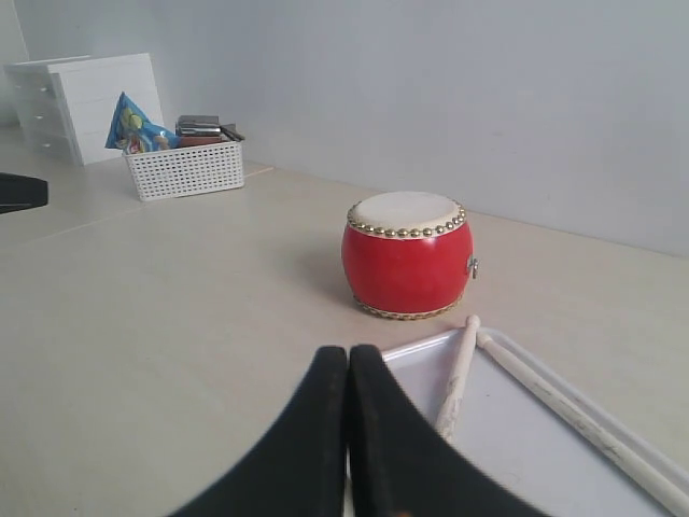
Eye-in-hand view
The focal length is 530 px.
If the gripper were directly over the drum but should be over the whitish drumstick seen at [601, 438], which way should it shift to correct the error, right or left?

Right.

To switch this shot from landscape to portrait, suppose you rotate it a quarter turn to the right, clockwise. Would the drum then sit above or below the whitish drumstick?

Above.

